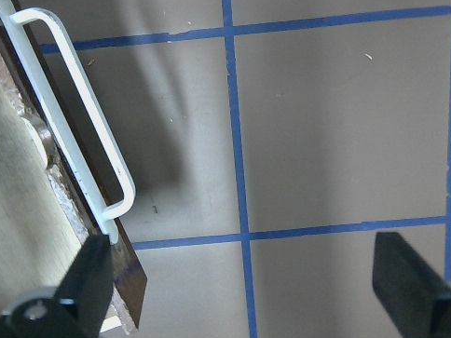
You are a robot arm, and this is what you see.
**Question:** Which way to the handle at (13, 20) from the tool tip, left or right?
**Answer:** Left.

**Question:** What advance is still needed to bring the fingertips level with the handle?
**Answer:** Approx. 17.5 centimeters.

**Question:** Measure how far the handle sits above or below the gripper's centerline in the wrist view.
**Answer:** Up: 8.9 centimeters.

